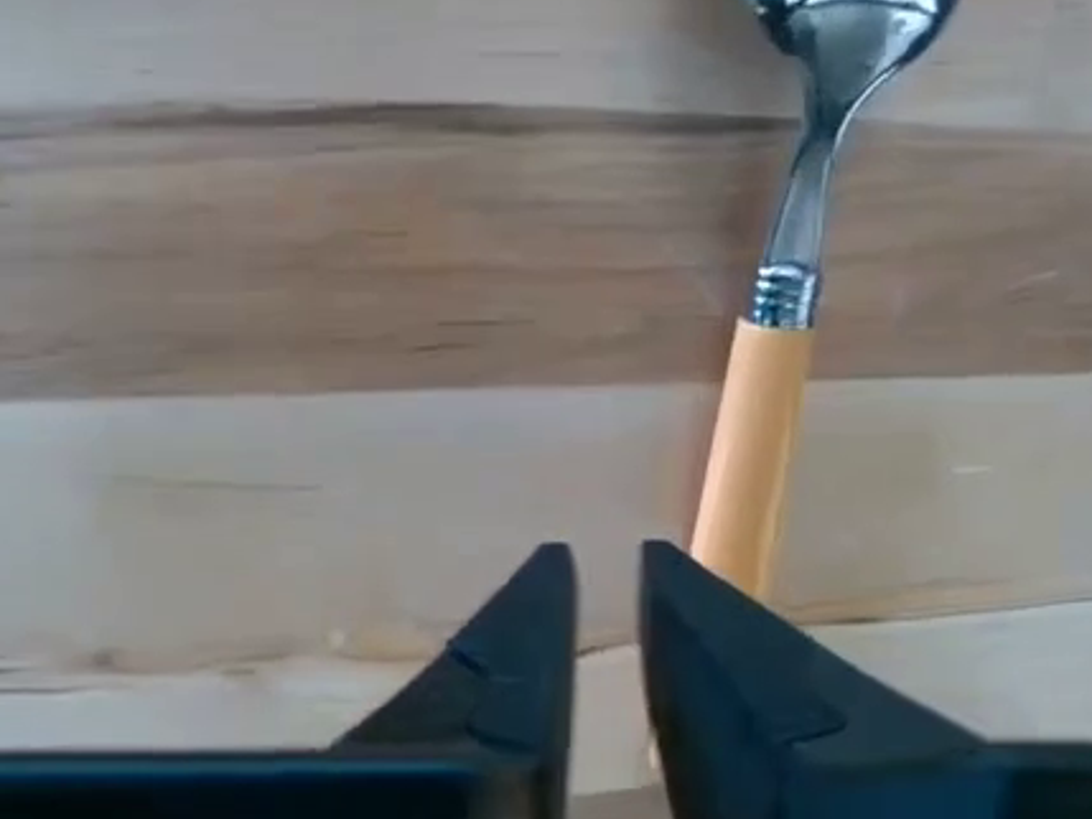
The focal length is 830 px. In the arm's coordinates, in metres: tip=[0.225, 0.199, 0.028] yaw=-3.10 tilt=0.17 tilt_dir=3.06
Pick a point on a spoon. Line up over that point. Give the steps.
Spoon: at (856, 24)
Going straight down, the gripper lands at: (556, 454)
Offset right in the picture ~ 0.045 m
Offset up in the picture ~ 0.069 m
Picture right, in the arm's axes = (cos(yaw), sin(yaw)) = (cos(-3.10), sin(-3.10)) = (-0.999, -0.042)
Picture up, in the arm's axes = (-sin(yaw), cos(yaw)) = (0.042, -0.999)
Move = offset right * picture right + offset up * picture up = 0.045 * (-0.999, -0.042) + 0.069 * (0.042, -0.999) = (-0.042, -0.071) m
Goal = tip + move = (0.225, 0.199) + (-0.042, -0.071) = (0.183, 0.128) m
Distance to move = sqrt((-0.042)**2 + (-0.071)**2) = 0.082 m
Already lined up (within 0.02 m)? 0.082 >= 0.02, so no
